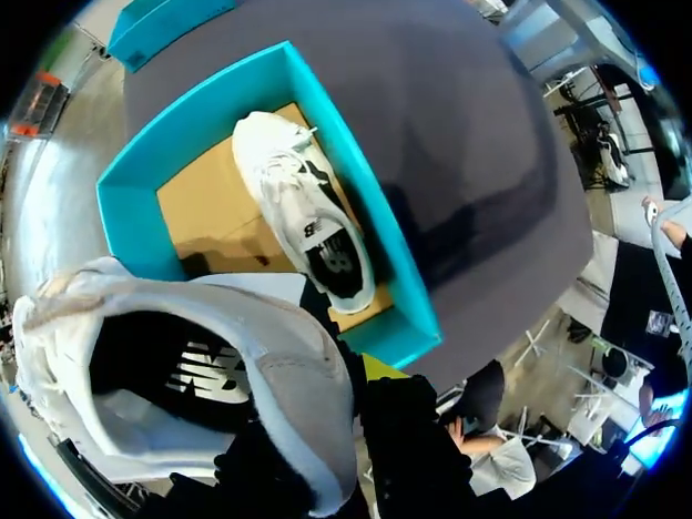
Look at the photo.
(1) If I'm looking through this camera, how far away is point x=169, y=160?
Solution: 10in.
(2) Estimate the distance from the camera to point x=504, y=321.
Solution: 15in.
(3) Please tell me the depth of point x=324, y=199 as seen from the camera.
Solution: 9in.
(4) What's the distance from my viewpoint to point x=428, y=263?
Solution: 14in.
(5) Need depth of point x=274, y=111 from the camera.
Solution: 12in.
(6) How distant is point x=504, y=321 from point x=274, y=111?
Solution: 22in.
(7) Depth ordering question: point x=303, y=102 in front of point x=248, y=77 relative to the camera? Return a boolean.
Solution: False
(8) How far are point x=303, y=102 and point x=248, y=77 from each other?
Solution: 3in.
